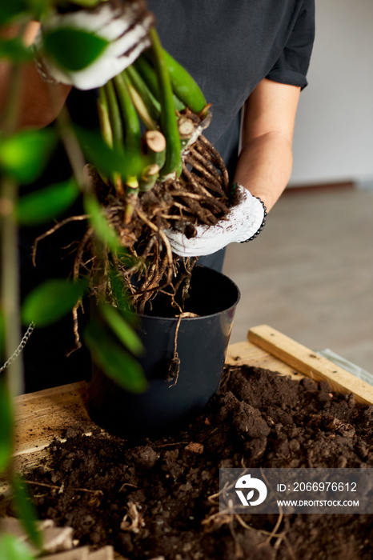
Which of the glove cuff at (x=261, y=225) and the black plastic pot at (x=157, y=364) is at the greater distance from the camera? the glove cuff
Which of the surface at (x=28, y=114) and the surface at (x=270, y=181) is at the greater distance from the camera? the surface at (x=270, y=181)
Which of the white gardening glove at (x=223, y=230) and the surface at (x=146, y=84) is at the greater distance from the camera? the white gardening glove at (x=223, y=230)
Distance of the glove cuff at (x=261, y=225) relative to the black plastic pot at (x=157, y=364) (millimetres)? 350 mm
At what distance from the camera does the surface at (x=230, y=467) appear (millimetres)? 1073 mm
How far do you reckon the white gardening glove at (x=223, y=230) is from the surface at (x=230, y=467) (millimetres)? 350 mm
